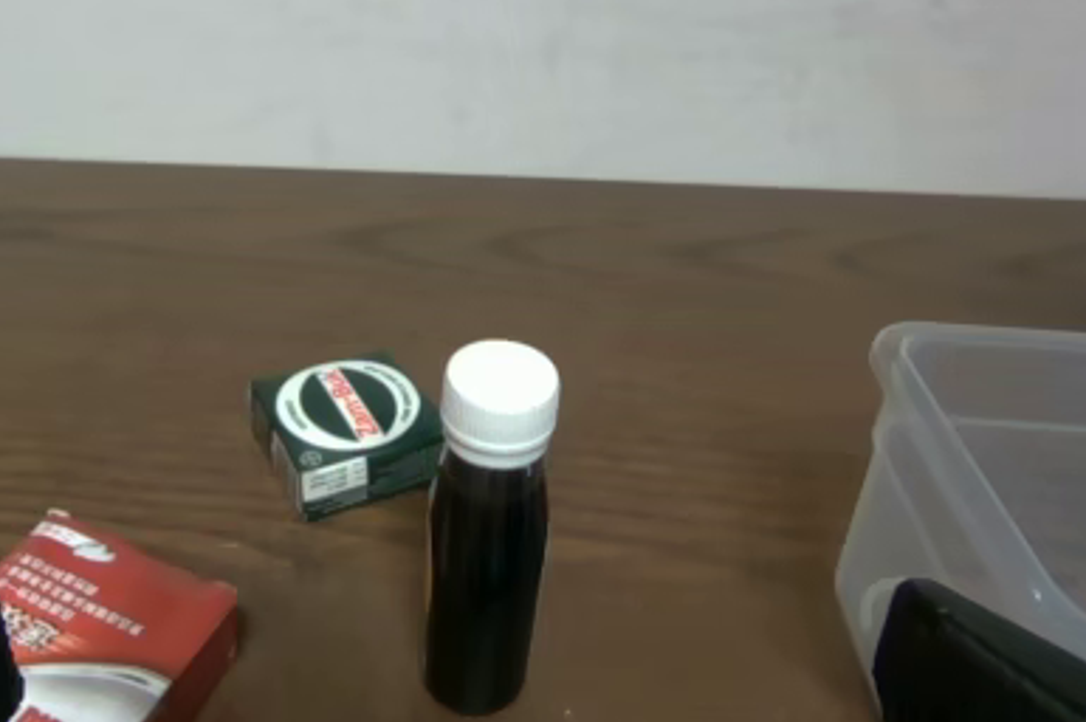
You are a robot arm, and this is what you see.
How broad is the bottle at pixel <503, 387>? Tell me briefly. About 31 millimeters.
